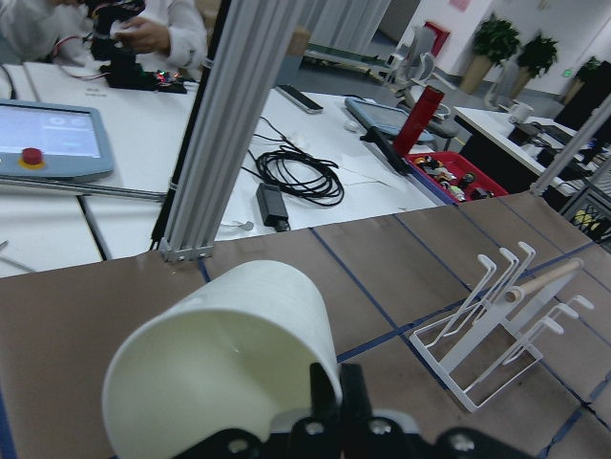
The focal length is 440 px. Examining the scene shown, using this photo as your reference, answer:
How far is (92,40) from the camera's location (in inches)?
39.27

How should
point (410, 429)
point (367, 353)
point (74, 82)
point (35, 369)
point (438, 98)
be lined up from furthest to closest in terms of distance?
1. point (438, 98)
2. point (74, 82)
3. point (367, 353)
4. point (35, 369)
5. point (410, 429)

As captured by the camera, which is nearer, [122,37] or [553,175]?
[122,37]

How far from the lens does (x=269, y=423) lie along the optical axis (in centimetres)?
19.0

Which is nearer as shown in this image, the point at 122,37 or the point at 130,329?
the point at 130,329

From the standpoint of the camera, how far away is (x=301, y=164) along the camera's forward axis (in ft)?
3.64

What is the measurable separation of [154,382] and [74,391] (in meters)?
0.32

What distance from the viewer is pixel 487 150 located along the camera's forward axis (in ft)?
6.91

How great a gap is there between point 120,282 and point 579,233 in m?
1.28

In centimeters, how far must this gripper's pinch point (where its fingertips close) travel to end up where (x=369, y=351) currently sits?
47.7

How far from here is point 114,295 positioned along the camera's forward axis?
0.52m

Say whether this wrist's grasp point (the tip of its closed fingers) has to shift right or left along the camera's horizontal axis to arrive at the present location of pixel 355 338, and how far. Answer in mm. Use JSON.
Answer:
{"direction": "right", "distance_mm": 55}

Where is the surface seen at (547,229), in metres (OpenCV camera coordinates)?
(0.663, -0.004, 1.225)

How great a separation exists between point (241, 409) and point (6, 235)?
583 mm

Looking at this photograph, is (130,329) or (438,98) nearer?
(130,329)

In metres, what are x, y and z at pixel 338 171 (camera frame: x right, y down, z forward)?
(0.081, -0.158, 1.172)

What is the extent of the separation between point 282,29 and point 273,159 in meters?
0.63

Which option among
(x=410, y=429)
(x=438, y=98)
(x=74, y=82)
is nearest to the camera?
(x=410, y=429)

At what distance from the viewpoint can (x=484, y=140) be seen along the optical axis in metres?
2.12

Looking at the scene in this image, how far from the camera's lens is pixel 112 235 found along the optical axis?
699mm

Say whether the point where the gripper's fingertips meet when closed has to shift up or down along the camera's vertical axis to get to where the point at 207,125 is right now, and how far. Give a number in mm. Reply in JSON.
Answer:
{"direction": "up", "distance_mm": 170}

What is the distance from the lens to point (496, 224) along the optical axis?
3.677 ft

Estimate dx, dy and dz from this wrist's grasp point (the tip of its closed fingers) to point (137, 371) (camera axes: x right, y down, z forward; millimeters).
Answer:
(-76, -5, 4)

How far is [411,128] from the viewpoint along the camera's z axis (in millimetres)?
1353

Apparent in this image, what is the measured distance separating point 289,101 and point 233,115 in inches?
38.25

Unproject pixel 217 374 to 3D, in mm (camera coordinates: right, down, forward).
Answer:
(-41, 65, 200)

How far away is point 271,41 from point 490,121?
80.94 inches
